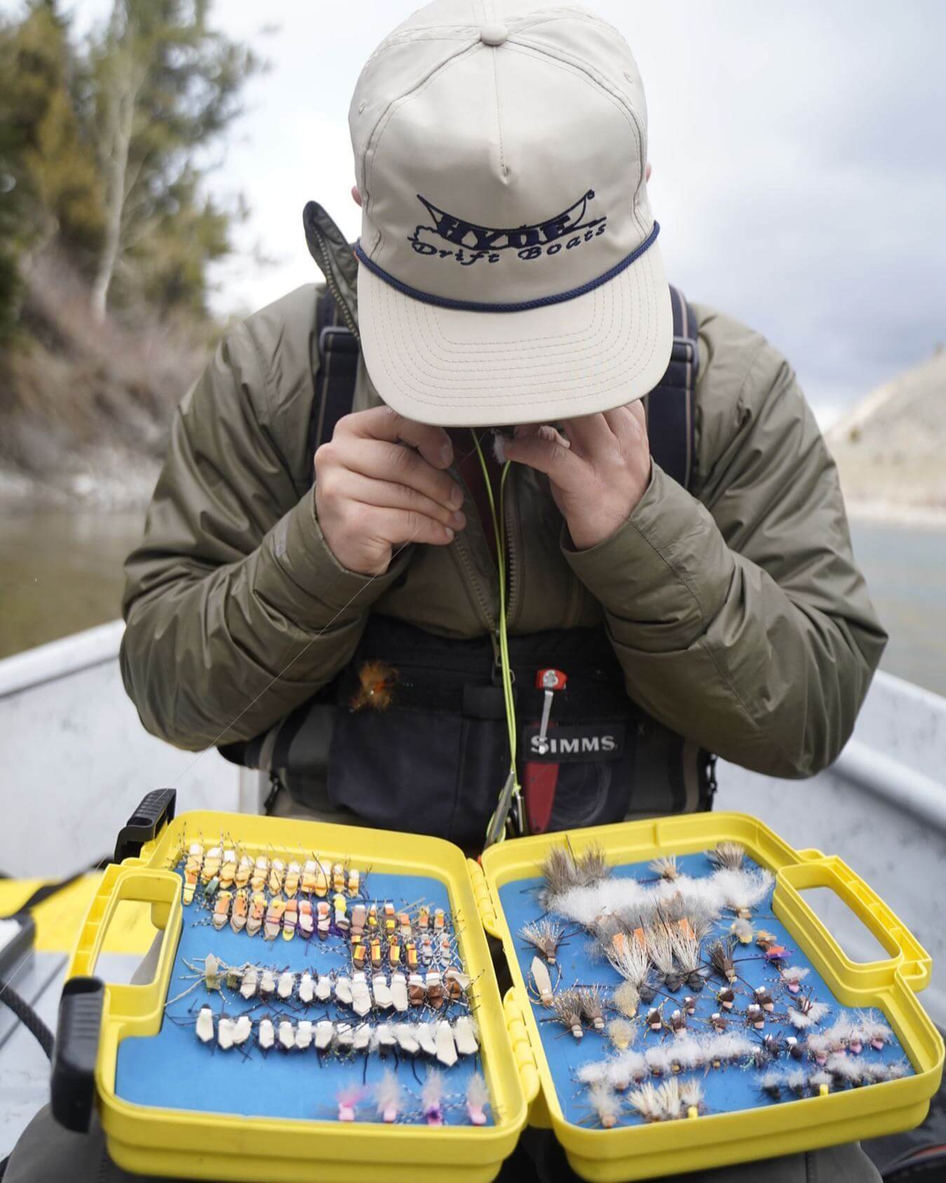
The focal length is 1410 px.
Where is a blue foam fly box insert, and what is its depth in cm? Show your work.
Location: (599, 971)
Endpoints: (520, 968), (900, 1046)
Size in pixels = sqrt((900 - 520)^2 + (1046 - 968)^2) = 388 px
Real size: about 24.5 cm
Depth = focal length * real size / size in pixels = 1410 * 24.5 / 388 = 89.0 cm
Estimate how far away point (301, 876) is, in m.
0.965
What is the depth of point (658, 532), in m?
0.966
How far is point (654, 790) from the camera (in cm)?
113.6
